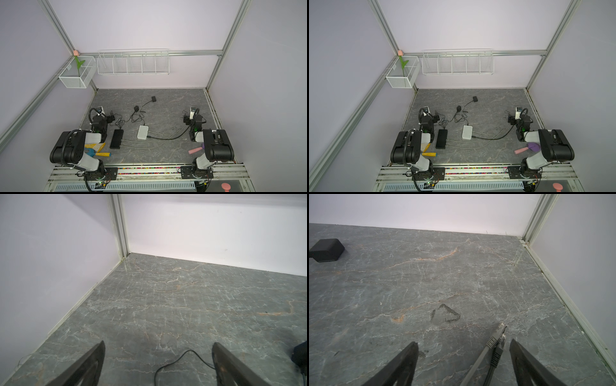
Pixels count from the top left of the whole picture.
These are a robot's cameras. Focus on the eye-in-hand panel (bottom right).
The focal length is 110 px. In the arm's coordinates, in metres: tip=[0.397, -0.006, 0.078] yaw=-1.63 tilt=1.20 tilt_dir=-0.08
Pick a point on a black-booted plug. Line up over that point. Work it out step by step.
Black-booted plug: pixel (498, 350)
Going straight down, the gripper lands at: (460, 362)
Offset right in the picture ≈ 0.049 m
Offset up in the picture ≈ 0.011 m
Picture right, in the arm's axes = (cos(yaw), sin(yaw)) = (cos(-1.63), sin(-1.63)) = (-0.059, -0.998)
Picture up, in the arm's axes = (-sin(yaw), cos(yaw)) = (0.998, -0.059)
Move = offset right · picture right + offset up · picture up = 0.049 · (-0.059, -0.998) + 0.011 · (0.998, -0.059) = (0.008, -0.050) m
New position = tip + move = (0.397, -0.006) + (0.008, -0.050) = (0.405, -0.056) m
Length of the move = √(0.008² + (-0.050)²) = 0.051 m
Lined up already (within 0.02 m)? 0.051 ≥ 0.02, so no
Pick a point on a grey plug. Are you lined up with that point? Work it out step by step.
Grey plug: pixel (500, 329)
Going straight down, the gripper lands at: (460, 362)
Offset right in the picture ≈ 0.059 m
Offset up in the picture ≈ 0.039 m
Picture right, in the arm's axes = (cos(yaw), sin(yaw)) = (cos(-1.63), sin(-1.63)) = (-0.059, -0.998)
Picture up, in the arm's axes = (-sin(yaw), cos(yaw)) = (0.998, -0.059)
Move = offset right · picture right + offset up · picture up = 0.059 · (-0.059, -0.998) + 0.039 · (0.998, -0.059) = (0.035, -0.061) m
New position = tip + move = (0.397, -0.006) + (0.035, -0.061) = (0.432, -0.067) m
Length of the move = √(0.035² + (-0.061)²) = 0.070 m
Lined up (within 0.02 m)? 0.070 ≥ 0.02, so no
